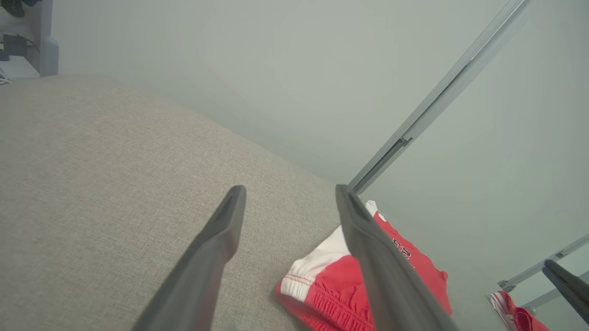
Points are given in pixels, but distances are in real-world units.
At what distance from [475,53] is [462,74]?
5.7cm

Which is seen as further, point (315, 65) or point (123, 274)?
point (315, 65)

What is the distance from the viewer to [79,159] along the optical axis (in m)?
0.207

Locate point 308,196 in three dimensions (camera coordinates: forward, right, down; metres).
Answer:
(0.361, 0.023, 0.035)

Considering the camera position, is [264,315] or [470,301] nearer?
[264,315]

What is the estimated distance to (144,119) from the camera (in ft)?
1.005

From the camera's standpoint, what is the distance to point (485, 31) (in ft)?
1.784

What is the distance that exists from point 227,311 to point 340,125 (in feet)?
1.948

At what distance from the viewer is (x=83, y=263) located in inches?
5.90

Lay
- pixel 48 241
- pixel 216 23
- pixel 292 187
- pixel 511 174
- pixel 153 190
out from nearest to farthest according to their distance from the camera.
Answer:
pixel 48 241, pixel 153 190, pixel 292 187, pixel 216 23, pixel 511 174

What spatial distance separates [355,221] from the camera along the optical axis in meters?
0.081

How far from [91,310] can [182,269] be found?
0.434ft

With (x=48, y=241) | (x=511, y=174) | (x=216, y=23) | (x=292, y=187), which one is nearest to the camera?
(x=48, y=241)

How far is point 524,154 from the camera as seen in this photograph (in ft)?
2.335

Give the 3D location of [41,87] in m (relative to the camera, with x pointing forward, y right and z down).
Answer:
(0.257, -0.305, -0.106)

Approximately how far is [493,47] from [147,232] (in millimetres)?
838

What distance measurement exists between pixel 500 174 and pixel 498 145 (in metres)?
0.117

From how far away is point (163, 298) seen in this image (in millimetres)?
56

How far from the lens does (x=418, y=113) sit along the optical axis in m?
0.661

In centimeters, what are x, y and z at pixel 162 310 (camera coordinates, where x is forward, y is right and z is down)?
(5.3, -3.1, 3.2)

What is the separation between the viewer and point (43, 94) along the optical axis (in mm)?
249

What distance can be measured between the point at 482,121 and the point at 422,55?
29.2cm

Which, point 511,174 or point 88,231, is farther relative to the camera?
point 511,174
